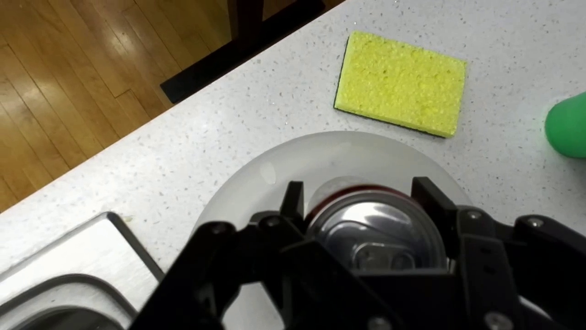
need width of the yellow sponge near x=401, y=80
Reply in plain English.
The yellow sponge near x=401, y=80 measures 2.9 in across.
